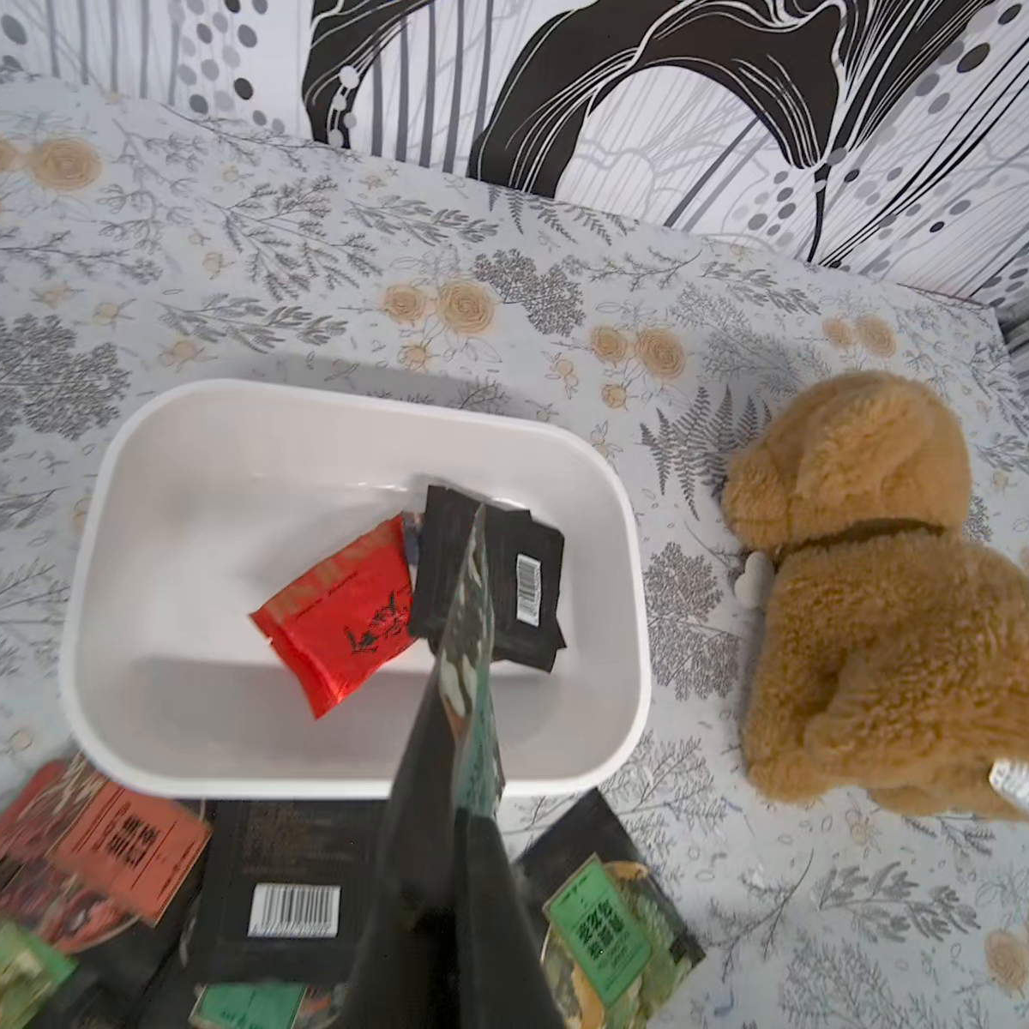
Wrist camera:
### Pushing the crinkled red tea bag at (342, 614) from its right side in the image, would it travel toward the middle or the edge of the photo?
the edge

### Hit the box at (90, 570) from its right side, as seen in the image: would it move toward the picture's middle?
no

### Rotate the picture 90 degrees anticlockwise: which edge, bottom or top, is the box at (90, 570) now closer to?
bottom

